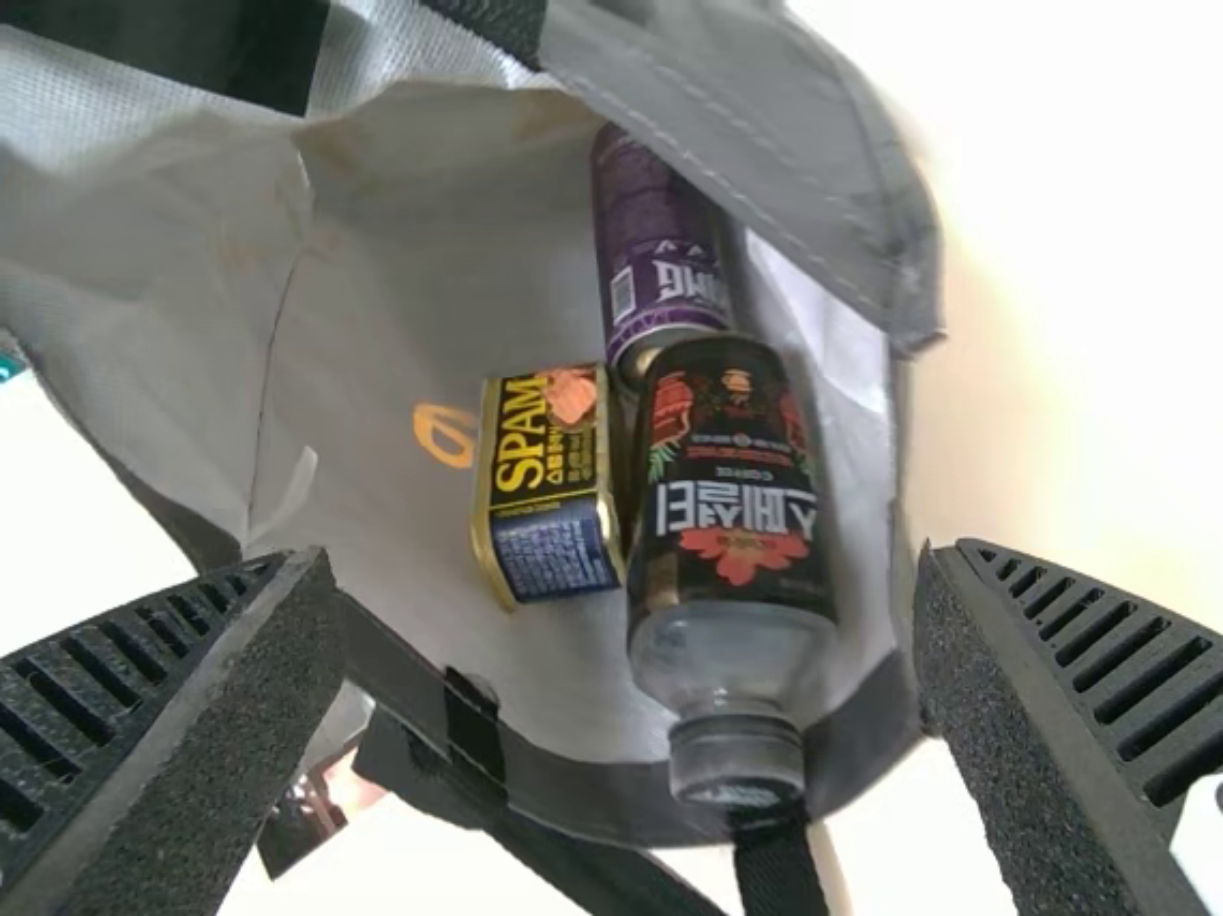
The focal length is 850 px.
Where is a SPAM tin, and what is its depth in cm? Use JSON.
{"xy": [546, 526], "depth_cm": 29.5}
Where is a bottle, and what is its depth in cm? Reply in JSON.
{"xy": [732, 599], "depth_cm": 25.4}
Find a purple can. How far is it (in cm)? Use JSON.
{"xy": [666, 294], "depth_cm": 33.2}
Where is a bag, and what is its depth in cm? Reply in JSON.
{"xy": [331, 301], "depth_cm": 41.1}
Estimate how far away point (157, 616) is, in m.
0.092
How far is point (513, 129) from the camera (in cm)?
47.4
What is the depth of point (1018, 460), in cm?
33.5
